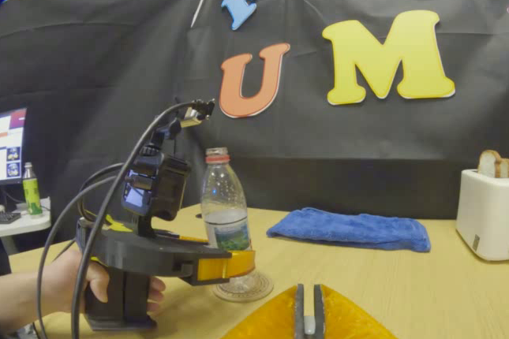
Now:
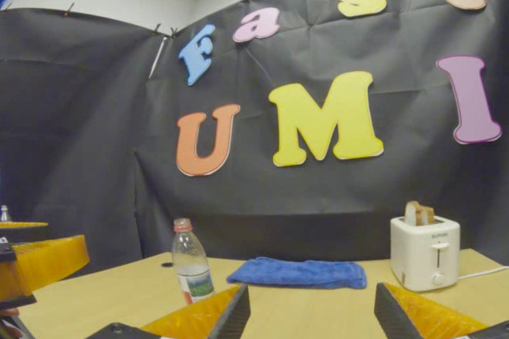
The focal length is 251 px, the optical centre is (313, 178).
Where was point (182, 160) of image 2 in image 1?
[226, 102]
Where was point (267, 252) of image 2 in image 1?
[316, 203]
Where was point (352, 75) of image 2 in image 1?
[416, 13]
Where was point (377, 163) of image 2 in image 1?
[447, 106]
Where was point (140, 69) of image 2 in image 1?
[179, 21]
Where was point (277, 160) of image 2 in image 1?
[332, 98]
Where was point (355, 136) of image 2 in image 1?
[422, 74]
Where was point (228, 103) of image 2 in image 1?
[276, 43]
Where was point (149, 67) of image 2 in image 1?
[190, 18]
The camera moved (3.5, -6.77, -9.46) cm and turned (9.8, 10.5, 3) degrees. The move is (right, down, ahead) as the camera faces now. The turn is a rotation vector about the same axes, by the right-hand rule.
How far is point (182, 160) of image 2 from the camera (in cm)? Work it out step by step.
In image 1: (226, 102)
Lens distortion: too large to triangulate
Estimated depth ≈ 95.5 cm
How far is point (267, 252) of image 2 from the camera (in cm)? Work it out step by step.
In image 1: (316, 203)
Lens distortion: too large to triangulate
Estimated depth ≈ 81.4 cm
